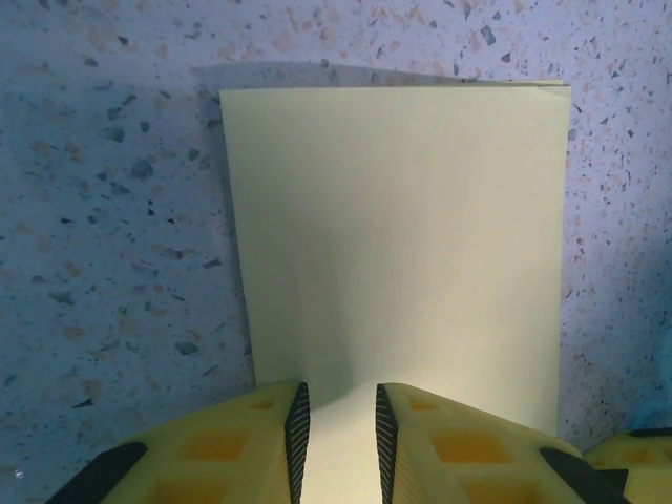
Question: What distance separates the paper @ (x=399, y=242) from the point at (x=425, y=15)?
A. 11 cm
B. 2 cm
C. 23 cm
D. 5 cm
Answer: D

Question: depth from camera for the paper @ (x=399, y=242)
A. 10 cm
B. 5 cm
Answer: A

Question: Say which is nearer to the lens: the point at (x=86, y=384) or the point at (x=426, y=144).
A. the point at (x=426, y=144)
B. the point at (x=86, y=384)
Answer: B

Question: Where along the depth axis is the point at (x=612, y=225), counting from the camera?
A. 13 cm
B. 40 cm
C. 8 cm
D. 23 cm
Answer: A

